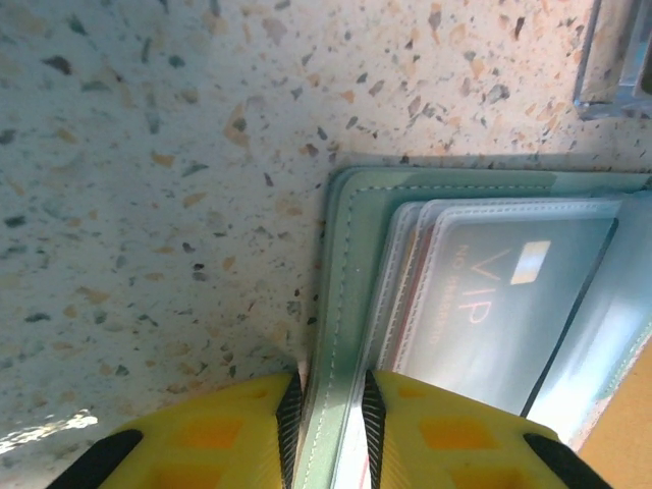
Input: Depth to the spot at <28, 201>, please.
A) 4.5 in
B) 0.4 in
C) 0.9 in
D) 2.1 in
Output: D) 2.1 in
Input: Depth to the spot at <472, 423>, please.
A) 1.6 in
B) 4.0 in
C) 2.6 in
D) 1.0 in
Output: C) 2.6 in
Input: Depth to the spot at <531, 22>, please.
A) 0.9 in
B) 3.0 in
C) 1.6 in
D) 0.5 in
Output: B) 3.0 in
